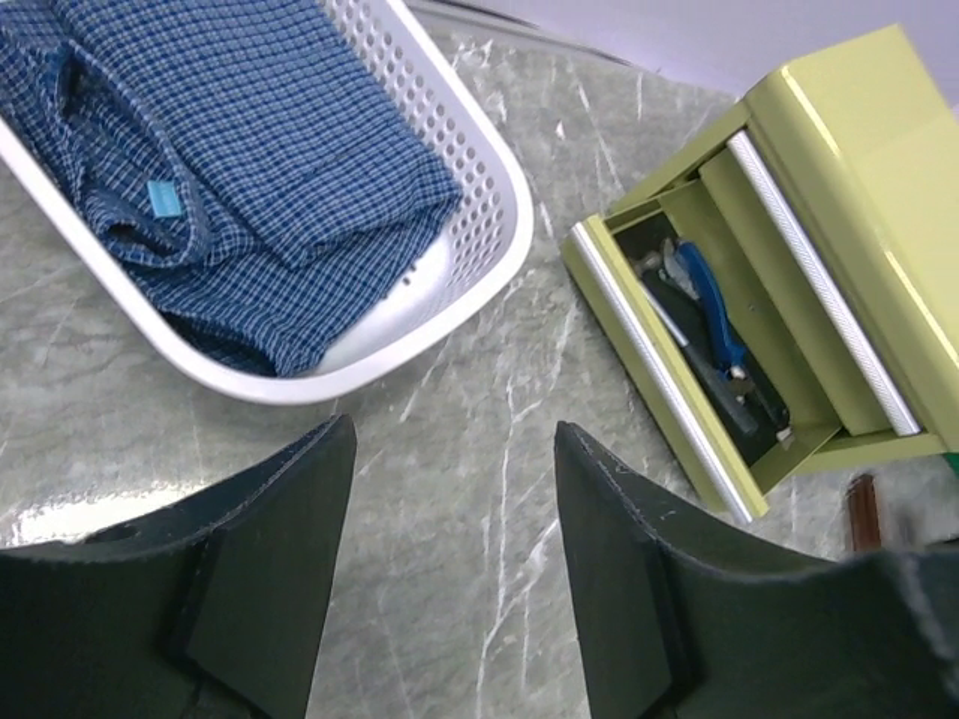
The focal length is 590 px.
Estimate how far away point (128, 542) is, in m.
0.070
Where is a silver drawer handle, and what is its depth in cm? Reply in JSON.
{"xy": [743, 150], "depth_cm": 40.9}
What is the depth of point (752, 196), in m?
0.435
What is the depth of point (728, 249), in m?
0.488
